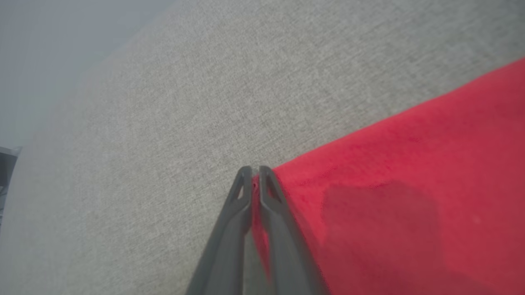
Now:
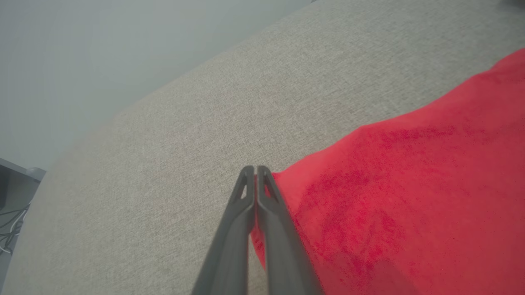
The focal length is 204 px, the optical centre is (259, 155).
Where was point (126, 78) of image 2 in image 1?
[93, 31]
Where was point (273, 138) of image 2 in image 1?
[283, 111]
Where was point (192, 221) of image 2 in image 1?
[176, 238]
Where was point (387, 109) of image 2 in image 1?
[475, 56]
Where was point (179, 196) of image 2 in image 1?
[155, 199]
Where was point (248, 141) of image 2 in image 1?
[246, 116]
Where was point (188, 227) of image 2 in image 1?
[170, 246]
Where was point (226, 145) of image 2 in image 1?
[213, 123]
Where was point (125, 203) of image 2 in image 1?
[92, 205]
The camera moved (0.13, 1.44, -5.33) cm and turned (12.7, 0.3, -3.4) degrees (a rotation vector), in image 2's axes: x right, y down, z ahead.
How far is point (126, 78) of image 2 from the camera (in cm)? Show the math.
Match in image 1: (93, 31)
Lens distortion: too large to triangulate
Estimated depth ≈ 48.8 cm
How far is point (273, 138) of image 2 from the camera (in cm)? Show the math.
Match in image 1: (283, 111)
Lens distortion: small
Without the rotation = (283, 111) rotated by (-12.7, -0.3, 3.4) degrees = (283, 158)
Parallax in y = 158 − 138 = 20 px
Pixels from centre = 158 − 155 = 3 px
Depth = (focal length × move down − pixels from centre × move ahead) / parallax = (204 × 1.44 − 3 × (-5.33)) / 20 = (293.76 − (-15.99)) / 20 = 309.75 / 20 = 15.5 cm
